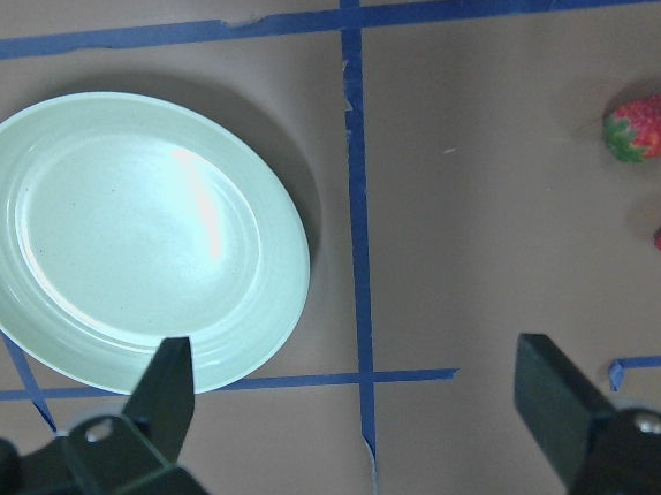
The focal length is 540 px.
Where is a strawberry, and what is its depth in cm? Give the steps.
Location: (638, 130)
Edge pixels: (638, 98), (638, 161)
Apparent span = 161 - 98 = 63 px
Real span: about 3.1 cm
Distance = focal length * real span / apparent span = 540 * 3.1 / 63 = 26.6 cm
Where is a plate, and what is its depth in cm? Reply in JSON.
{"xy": [127, 236], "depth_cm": 31.4}
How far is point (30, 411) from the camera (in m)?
0.39
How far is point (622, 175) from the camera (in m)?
0.30
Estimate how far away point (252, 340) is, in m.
0.33
